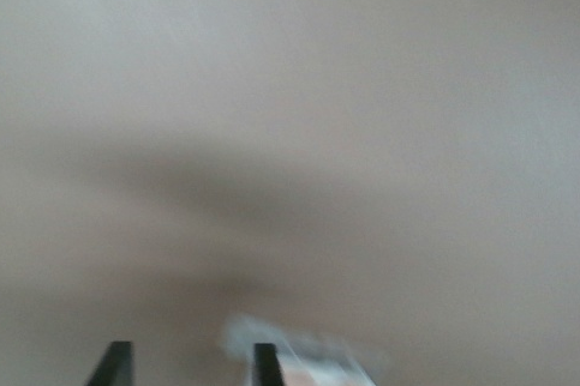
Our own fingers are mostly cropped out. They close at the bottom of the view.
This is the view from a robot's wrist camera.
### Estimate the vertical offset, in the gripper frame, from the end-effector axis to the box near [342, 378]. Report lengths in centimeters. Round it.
9 cm down

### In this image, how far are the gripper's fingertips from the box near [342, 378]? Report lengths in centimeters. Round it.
23 cm

